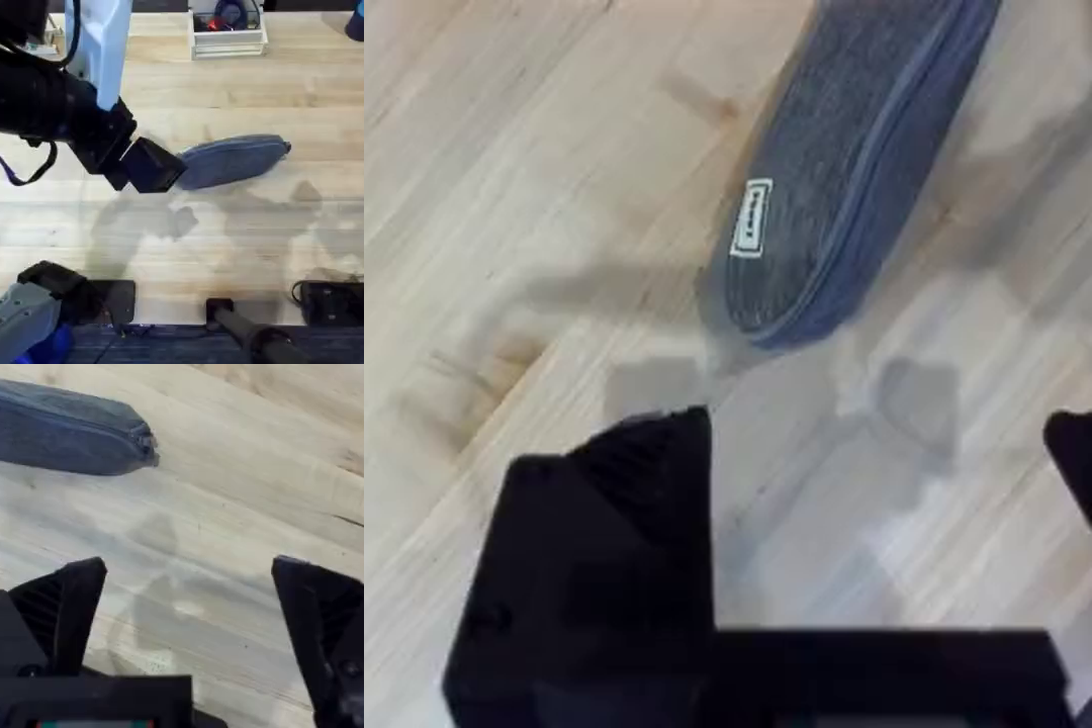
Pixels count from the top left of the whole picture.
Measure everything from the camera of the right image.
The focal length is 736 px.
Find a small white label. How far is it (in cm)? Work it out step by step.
Position in the image: (752, 219)
Endpoints: (744, 258), (756, 178)
Apparent span = √((756 − 744)² + (258 − 178)²) = 81 px
Real span ≈ 4.0 cm
Depth = focal length × real span / apparent span = 736 × 4.0 / 81 = 36.3 cm
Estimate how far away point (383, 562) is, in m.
0.39
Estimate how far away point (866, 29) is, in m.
0.33
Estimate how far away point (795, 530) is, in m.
0.40
